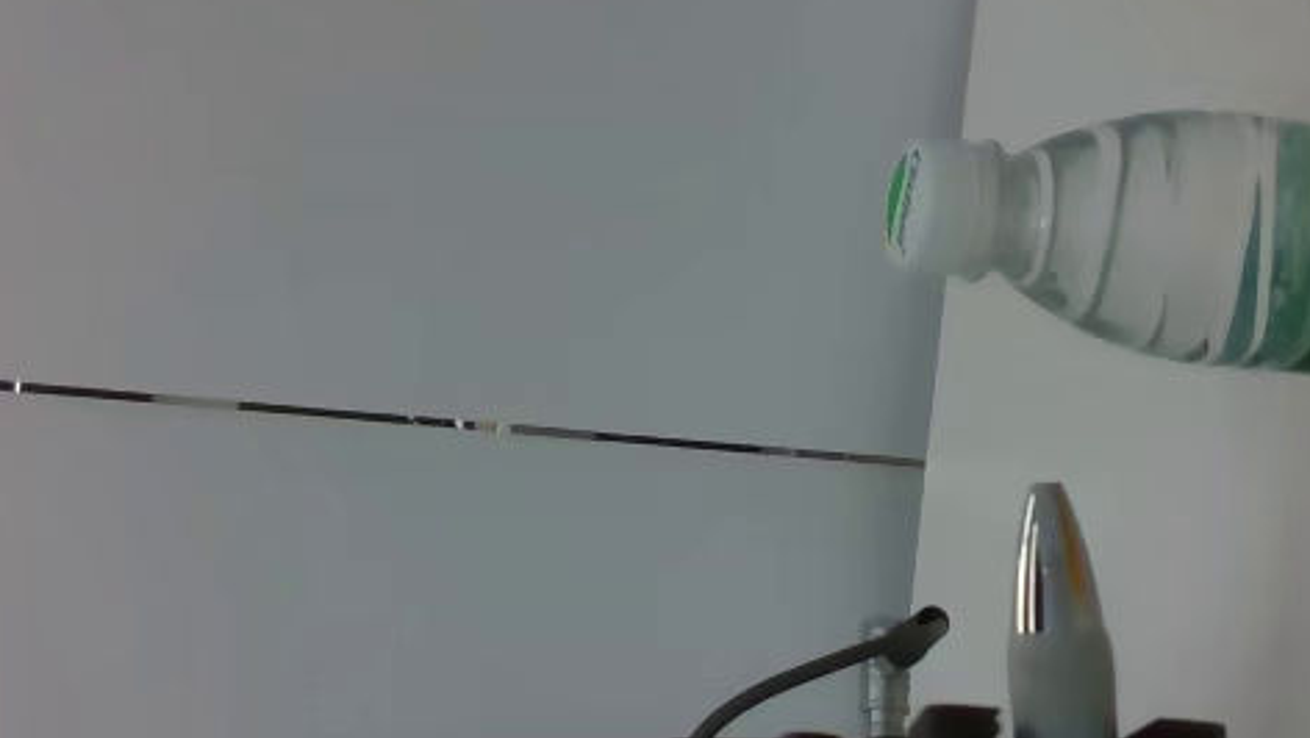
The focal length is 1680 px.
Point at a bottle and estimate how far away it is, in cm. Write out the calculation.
Pixel: (1247, 242)
Opposite edges: (1209, 360), (1233, 115)
Span in the image = sqrt((1233 - 1209)**2 + (360 - 115)**2) = 246 px
True span ~ 5.7 cm
Depth = focal length * true span / span in the image = 1680 * 5.7 / 246 = 38.9 cm
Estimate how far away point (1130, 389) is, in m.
0.65
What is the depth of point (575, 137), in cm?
83.1
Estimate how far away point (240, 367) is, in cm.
81.7
